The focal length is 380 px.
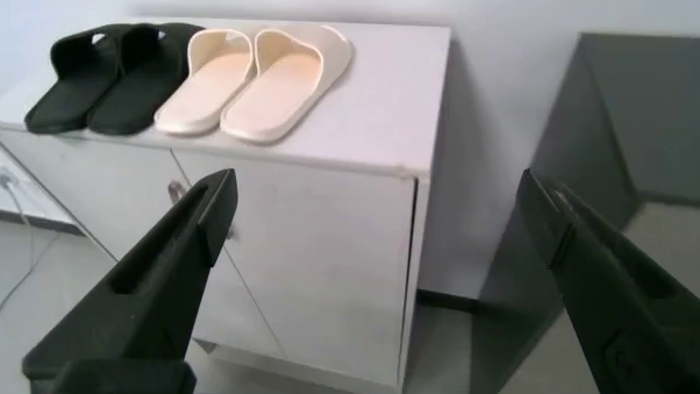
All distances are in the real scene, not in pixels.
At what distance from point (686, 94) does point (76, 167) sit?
673 mm

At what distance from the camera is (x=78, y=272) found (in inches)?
44.31

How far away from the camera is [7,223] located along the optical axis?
1246 mm

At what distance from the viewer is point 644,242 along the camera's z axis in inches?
12.88

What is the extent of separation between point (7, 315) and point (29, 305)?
0.060 m

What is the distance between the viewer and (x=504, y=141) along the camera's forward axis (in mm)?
589

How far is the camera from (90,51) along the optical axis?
1.592 ft

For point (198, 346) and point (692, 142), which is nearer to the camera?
point (692, 142)

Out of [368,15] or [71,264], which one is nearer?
[368,15]

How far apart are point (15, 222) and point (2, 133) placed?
1.037 m

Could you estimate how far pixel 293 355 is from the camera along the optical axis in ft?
2.809

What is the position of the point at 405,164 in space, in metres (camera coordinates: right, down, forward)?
(0.051, -0.030, 0.350)

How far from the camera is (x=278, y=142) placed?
0.390 m

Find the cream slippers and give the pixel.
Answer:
[257,62]

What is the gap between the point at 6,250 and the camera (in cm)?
119.4

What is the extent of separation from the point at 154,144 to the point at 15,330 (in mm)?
1046

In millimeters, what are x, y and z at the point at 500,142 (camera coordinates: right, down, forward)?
(236, -85, 592)

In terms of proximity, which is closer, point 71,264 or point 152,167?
point 152,167
